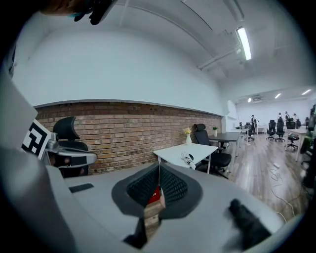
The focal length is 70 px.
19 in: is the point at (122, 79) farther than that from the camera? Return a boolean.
True
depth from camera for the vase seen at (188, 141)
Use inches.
The depth is 49.4 in.
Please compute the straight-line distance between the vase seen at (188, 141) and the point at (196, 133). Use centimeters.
About 29.8 cm.
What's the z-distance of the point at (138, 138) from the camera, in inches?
About 38.3 in.
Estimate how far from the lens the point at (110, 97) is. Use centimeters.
Looks like 70.4 cm.
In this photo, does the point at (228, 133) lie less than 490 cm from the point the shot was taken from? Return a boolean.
True
